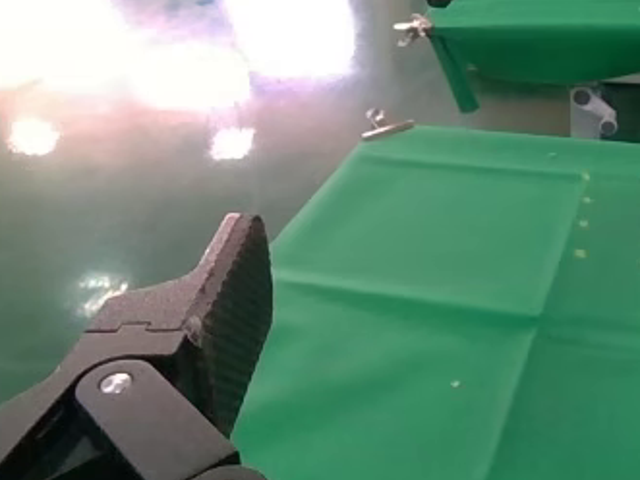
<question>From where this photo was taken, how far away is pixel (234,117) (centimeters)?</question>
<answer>259.4</answer>
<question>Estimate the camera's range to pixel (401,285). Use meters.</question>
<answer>0.868</answer>
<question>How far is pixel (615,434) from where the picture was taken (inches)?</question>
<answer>26.7</answer>
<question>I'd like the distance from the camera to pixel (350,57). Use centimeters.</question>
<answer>284.7</answer>
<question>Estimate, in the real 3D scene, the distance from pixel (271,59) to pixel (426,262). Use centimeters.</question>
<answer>211.0</answer>
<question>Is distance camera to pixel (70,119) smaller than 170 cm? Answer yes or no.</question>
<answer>No</answer>
